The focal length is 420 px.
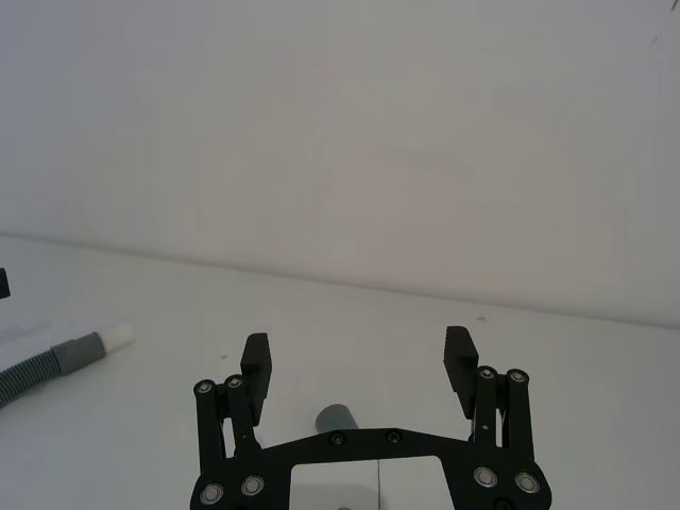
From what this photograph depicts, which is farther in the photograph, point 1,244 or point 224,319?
point 1,244

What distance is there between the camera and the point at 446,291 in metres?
0.52

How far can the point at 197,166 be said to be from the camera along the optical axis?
501mm

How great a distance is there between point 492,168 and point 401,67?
0.460 feet

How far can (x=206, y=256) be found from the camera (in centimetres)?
55.9

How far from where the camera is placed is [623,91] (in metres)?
0.38

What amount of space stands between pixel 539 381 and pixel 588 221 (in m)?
0.19

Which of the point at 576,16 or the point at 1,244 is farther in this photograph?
the point at 1,244

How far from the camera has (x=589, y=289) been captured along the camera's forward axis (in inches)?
18.98

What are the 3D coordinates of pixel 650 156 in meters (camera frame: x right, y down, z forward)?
(0.302, -0.096, 0.404)

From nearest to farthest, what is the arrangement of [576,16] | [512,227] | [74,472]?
1. [74,472]
2. [576,16]
3. [512,227]

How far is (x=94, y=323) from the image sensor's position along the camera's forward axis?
1.383 ft

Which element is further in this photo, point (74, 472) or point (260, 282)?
point (260, 282)

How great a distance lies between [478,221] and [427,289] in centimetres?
10.7

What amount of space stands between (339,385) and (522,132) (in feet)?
1.00

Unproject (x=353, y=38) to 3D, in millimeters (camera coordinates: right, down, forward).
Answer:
(11, -211, 405)

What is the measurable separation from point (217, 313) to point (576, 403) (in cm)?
34.6

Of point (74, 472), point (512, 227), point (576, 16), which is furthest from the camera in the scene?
point (512, 227)

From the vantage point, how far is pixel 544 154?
42.2cm

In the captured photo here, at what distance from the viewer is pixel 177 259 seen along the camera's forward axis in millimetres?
556

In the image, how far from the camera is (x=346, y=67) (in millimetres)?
419

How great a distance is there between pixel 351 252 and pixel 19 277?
0.39m

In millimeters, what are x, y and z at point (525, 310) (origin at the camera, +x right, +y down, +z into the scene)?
(203, 62, 460)
